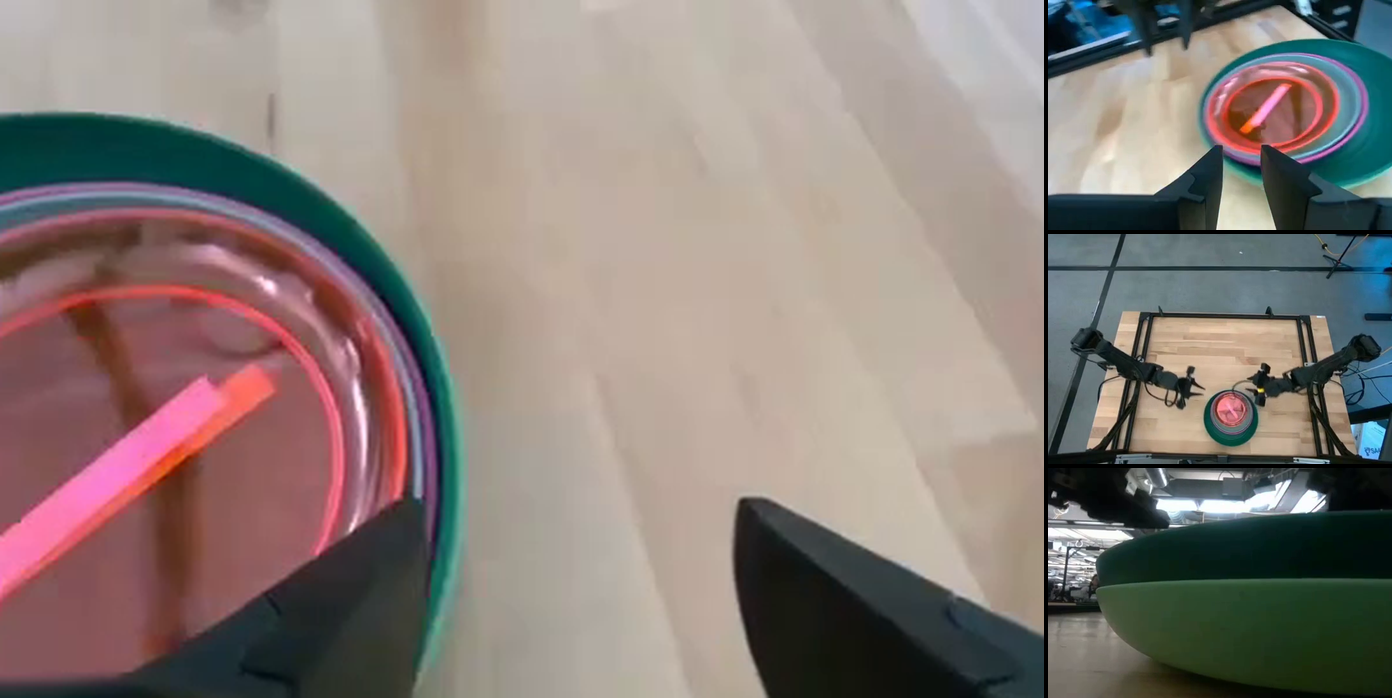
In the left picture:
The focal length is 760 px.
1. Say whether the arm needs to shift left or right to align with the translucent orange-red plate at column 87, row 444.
left
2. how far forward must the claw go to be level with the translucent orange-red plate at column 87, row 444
3.7 in
